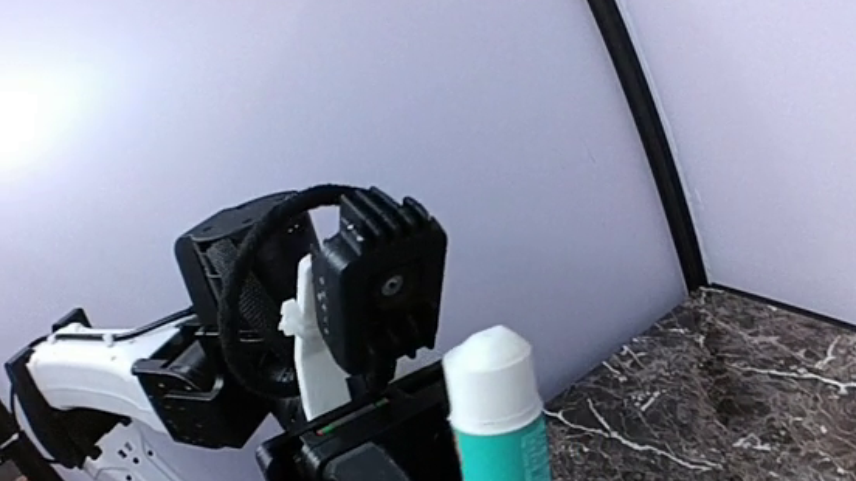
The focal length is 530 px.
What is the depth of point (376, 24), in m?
0.587
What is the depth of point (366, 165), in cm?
62.7
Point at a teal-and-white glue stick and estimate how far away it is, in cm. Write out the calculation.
Pixel: (495, 404)
Opposite edges: (463, 476), (547, 463)
Apparent size = √((547 − 463)² + (476 − 463)²) = 85 px
True size ≈ 2.1 cm
Distance from the camera = focal length × true size ÷ apparent size = 530 × 2.1 ÷ 85 = 13.1 cm
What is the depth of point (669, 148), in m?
0.781
